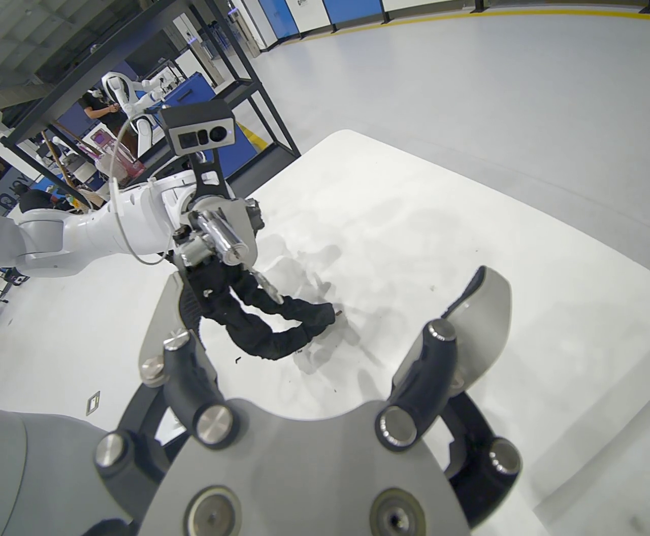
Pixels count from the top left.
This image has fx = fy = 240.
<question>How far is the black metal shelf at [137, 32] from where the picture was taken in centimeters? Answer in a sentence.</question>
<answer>It's roughly 70 centimeters from the lens.</answer>
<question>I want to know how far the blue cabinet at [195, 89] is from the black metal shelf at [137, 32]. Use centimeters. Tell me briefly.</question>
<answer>About 111 centimeters apart.</answer>
